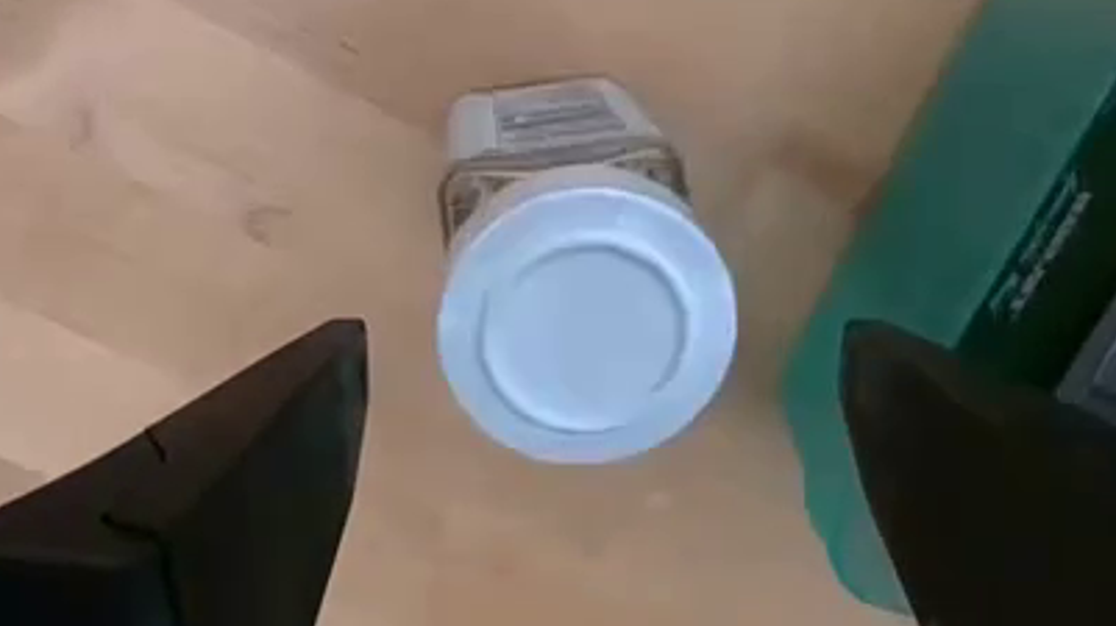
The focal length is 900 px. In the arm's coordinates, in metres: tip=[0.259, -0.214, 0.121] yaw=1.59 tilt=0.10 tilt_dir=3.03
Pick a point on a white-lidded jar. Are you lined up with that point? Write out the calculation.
White-lidded jar: pixel (585, 310)
Where the gripper would land: (593, 292)
Gap right in the image ≈ -0.001 m
Gap up in the image ≈ -0.003 m
Image right, in the arm's axes = (cos(yaw), sin(yaw)) = (cos(1.59), sin(1.59)) = (-0.019, 1.000)
Image up, in the arm's axes = (-sin(yaw), cos(yaw)) = (-1.000, -0.019)
Move = gap right * image right + gap up * image up = -0.001 * (-0.019, 1.000) + (-0.003) * (-1.000, -0.019) = (0.003, -0.001) m
Goal = tip + move = (0.259, -0.214) + (0.003, -0.001) = (0.262, -0.215) m
Length of the move = sqrt(0.003^2 + (-0.001)^2) = 0.003 m
Lined up (within 0.02 m)? 0.003 < 0.02, so yes
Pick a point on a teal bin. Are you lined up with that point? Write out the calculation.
Teal bin: pixel (1072, 221)
Where the gripper would land: (593, 292)
Gap right in the image ≈ 0.098 m
Gap up in the image ≈ -0.004 m
Image right, in the arm's axes = (cos(yaw), sin(yaw)) = (cos(1.59), sin(1.59)) = (-0.019, 1.000)
Image up, in the arm's axes = (-sin(yaw), cos(yaw)) = (-1.000, -0.019)
Move = gap right * image right + gap up * image up = 0.098 * (-0.019, 1.000) + (-0.004) * (-1.000, -0.019) = (0.002, 0.098) m
Goal = tip + move = (0.259, -0.214) + (0.002, 0.098) = (0.261, -0.116) m
Length of the move = sqrt(0.002^2 + 0.098^2) = 0.098 m
Lined up (within 0.02 m)? 0.098 >= 0.02, so no
